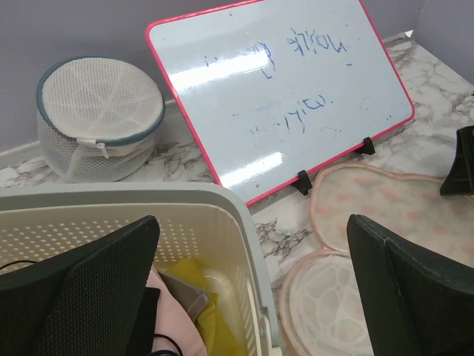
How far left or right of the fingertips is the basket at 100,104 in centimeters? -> 22.7 cm to the left
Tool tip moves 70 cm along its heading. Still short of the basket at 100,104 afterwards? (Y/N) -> N
